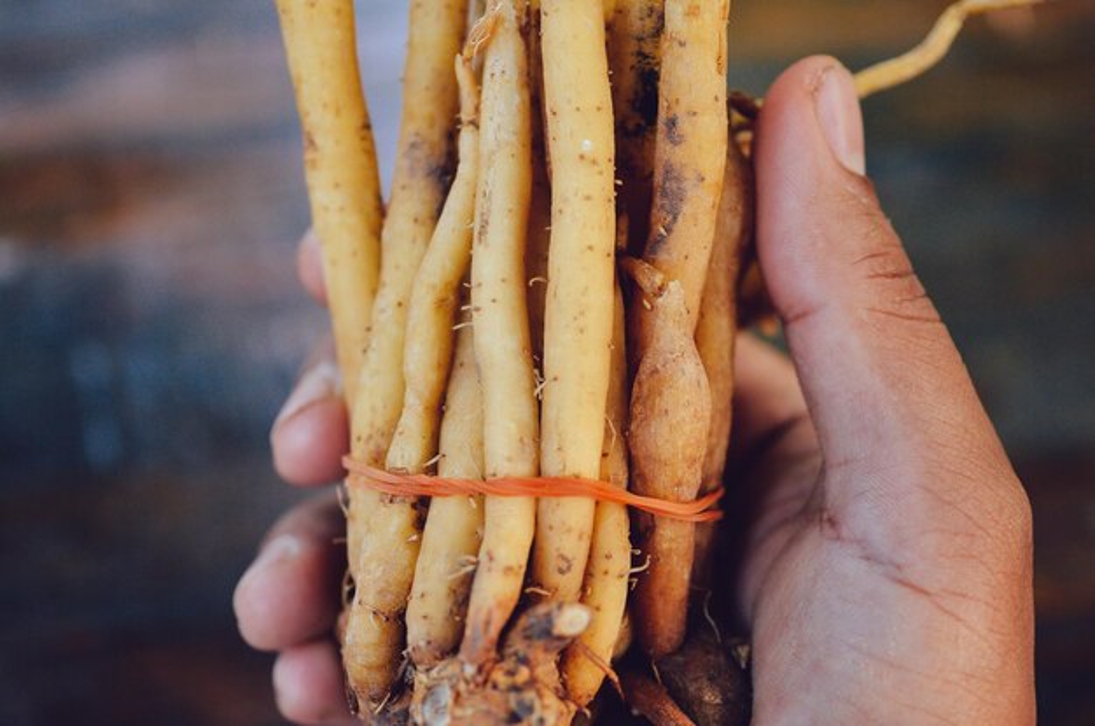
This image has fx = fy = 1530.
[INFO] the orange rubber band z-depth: 244 millimetres
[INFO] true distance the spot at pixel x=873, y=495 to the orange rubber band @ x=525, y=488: 66 millimetres
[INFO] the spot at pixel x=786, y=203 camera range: 280 millimetres
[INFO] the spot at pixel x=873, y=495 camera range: 269 millimetres
